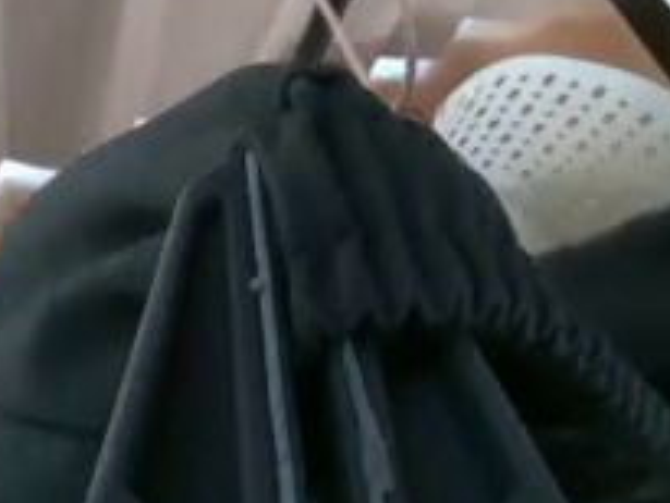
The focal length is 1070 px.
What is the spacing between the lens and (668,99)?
4.722ft

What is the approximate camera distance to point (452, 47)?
5.842 ft

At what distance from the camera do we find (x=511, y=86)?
1456 mm

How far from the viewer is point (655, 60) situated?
74.03 inches

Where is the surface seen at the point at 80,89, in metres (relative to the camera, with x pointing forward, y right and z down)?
(1.267, -0.310, -0.197)

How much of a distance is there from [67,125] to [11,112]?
0.241ft

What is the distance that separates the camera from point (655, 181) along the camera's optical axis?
4.965 feet

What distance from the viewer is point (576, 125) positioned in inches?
59.99

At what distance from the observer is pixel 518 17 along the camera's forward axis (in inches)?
71.06

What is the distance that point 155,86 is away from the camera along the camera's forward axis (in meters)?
1.430

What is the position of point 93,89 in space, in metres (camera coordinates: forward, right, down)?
(1.268, -0.294, -0.197)

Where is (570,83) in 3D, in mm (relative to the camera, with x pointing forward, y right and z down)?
(1467, 307, -225)

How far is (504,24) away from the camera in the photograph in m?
1.826
